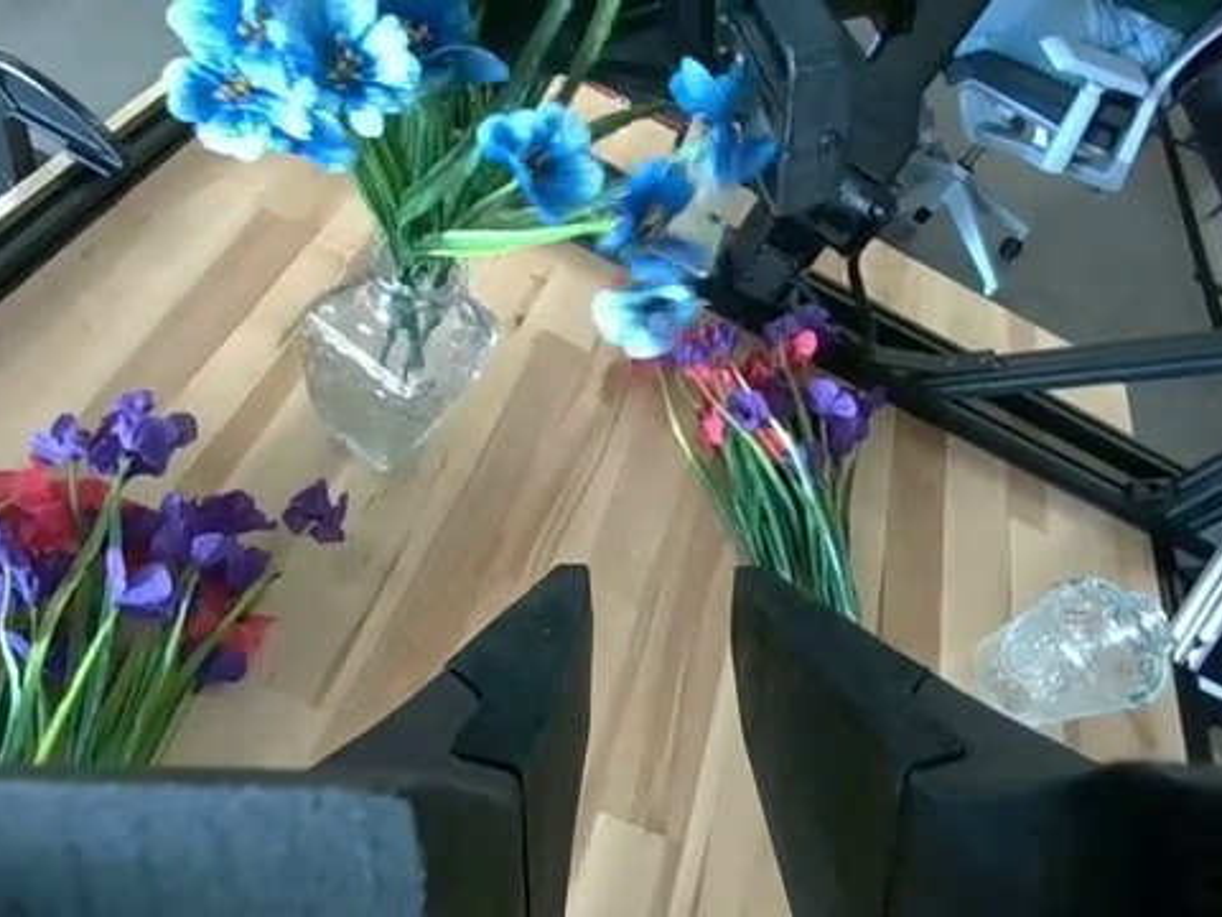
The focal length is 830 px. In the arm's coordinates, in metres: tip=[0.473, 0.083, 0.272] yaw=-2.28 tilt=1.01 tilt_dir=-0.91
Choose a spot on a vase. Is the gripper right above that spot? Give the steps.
Vase: at (400, 334)
Going straight down, the gripper lands at: (403, 912)
Error right in the picture: about -0.043 m
Error up in the picture: about 0.202 m
Picture right, in the arm's axes = (cos(yaw), sin(yaw)) = (cos(-2.28), sin(-2.28)) = (-0.651, -0.759)
Picture up, in the arm's axes = (-sin(yaw), cos(yaw)) = (0.759, -0.651)
Move = error right * picture right + error up * picture up = -0.043 * (-0.651, -0.759) + 0.202 * (0.759, -0.651) = (0.181, -0.099) m
New position = tip + move = (0.473, 0.083) + (0.181, -0.099) = (0.654, -0.016) m
Length of the move = sqrt(0.181^2 + (-0.099)^2) = 0.206 m
Lined up (within 0.02 m)? 0.206 >= 0.02, so no
